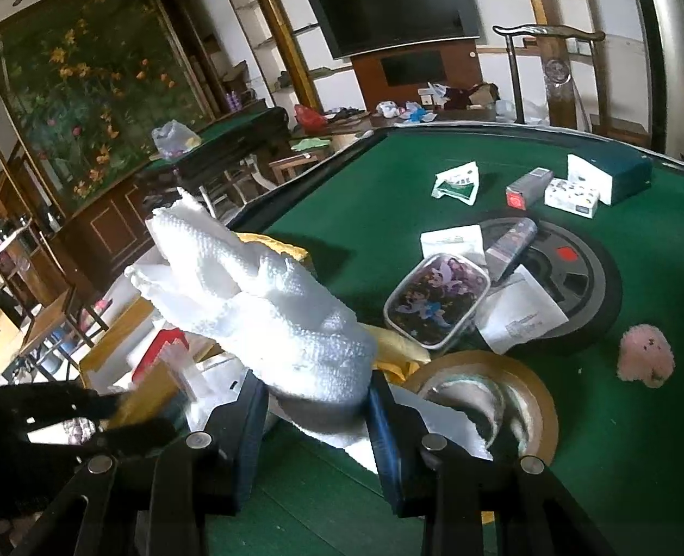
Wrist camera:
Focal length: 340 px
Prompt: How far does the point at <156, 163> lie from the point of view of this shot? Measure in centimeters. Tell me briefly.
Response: Along the camera's viewing axis, the point at <156, 163> is 191.0 cm out.

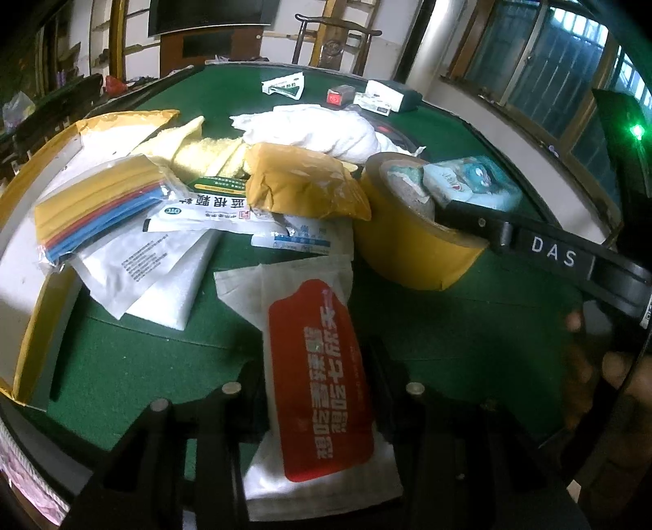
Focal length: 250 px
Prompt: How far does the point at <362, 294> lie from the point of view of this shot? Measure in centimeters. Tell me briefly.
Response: Along the camera's viewing axis, the point at <362, 294> is 15.8 cm out.

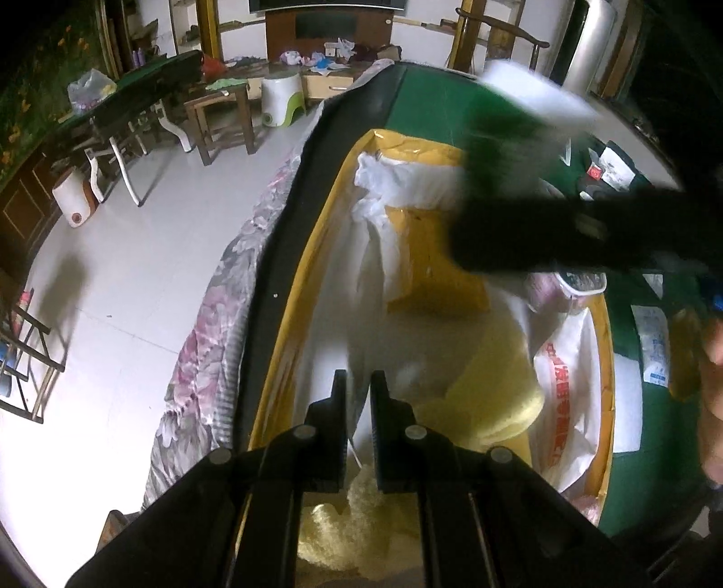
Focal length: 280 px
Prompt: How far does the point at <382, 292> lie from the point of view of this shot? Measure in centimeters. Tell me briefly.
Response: Along the camera's viewing axis, the point at <382, 292> is 15.9 cm out.

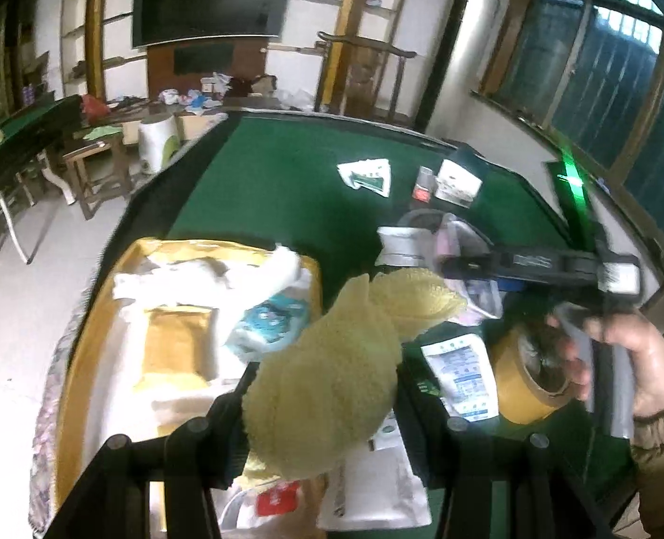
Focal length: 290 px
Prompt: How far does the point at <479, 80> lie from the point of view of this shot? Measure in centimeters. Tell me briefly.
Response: Along the camera's viewing axis, the point at <479, 80> is 175.7 cm out.

